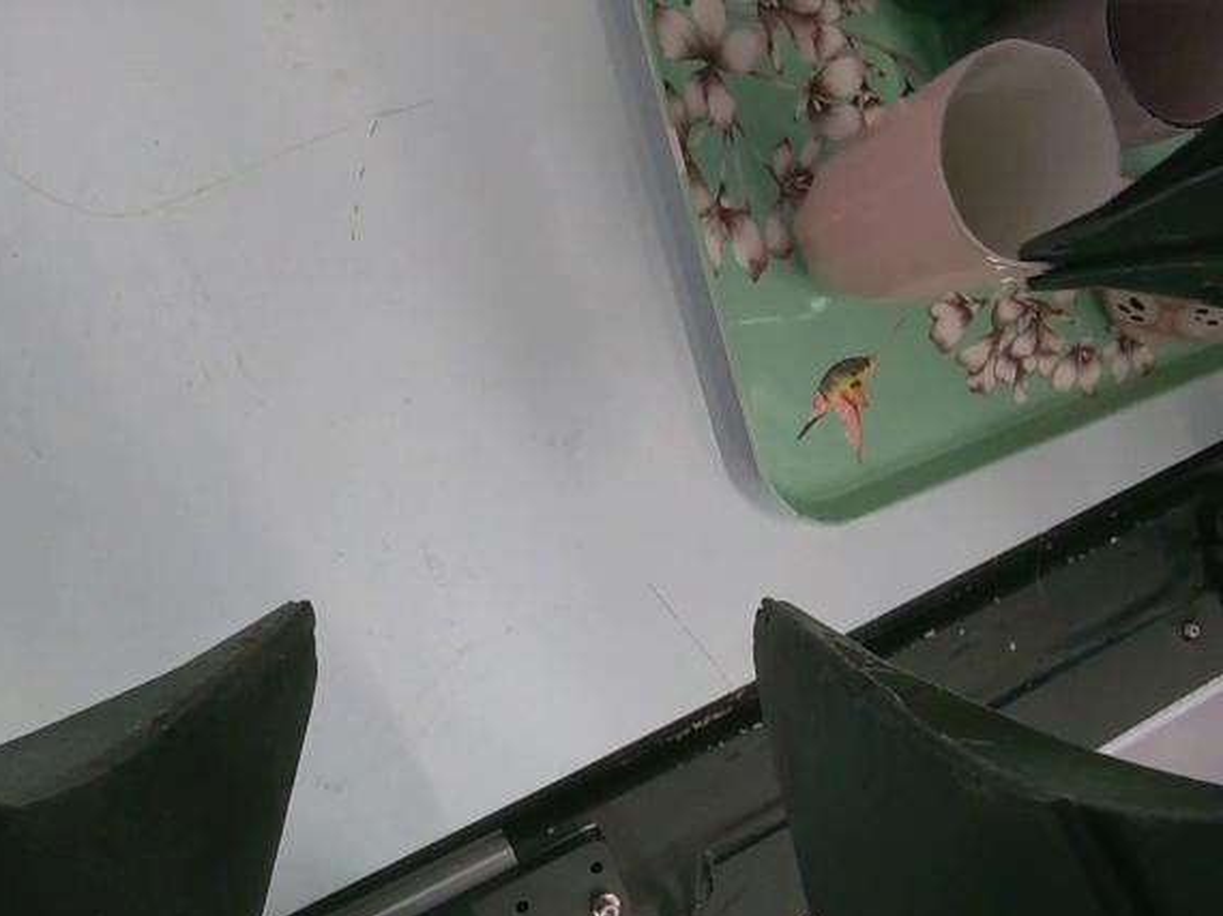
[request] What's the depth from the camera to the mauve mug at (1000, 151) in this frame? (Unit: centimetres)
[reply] Around 34.7 centimetres.
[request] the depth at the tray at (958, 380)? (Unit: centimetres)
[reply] Around 44.1 centimetres.
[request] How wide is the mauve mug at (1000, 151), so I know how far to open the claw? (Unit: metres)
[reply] Around 0.082 metres.
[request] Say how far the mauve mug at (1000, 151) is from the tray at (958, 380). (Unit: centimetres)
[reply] Around 12.7 centimetres.
